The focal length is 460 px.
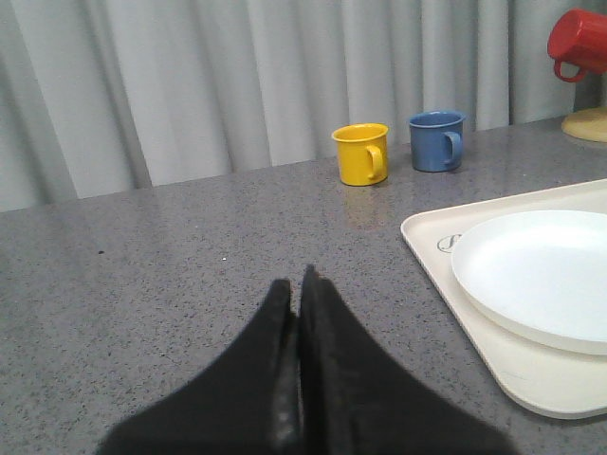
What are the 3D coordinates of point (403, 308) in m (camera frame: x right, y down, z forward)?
(0.082, 0.084, 0.385)

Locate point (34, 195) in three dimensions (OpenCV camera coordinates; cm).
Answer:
(-43.2, -1.7, 75.1)

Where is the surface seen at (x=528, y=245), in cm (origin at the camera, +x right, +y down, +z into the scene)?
(20.9, 3.7, 43.5)

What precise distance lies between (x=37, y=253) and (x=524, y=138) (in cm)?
70.4

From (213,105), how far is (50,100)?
0.763ft

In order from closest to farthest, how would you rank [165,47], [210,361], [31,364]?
1. [210,361]
2. [31,364]
3. [165,47]

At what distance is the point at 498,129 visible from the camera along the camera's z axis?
0.78 m

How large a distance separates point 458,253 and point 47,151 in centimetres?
64.2

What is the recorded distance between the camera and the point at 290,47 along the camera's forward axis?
2.305 ft

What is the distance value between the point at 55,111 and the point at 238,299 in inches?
18.11

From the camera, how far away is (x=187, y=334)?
1.299 ft

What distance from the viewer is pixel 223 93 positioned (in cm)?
73.1

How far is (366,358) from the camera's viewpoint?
0.08 metres

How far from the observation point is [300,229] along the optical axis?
21.44 inches

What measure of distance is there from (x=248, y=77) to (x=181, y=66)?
10.1 centimetres

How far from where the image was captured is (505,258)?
1.392 feet

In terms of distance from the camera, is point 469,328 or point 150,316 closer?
point 469,328

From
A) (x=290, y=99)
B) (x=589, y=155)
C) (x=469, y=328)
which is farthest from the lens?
(x=290, y=99)

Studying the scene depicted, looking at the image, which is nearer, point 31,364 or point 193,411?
point 193,411

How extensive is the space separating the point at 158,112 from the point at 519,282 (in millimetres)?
552

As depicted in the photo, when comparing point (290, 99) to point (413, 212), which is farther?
point (290, 99)

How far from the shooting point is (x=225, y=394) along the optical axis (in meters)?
0.07

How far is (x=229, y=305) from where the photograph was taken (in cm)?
42.4
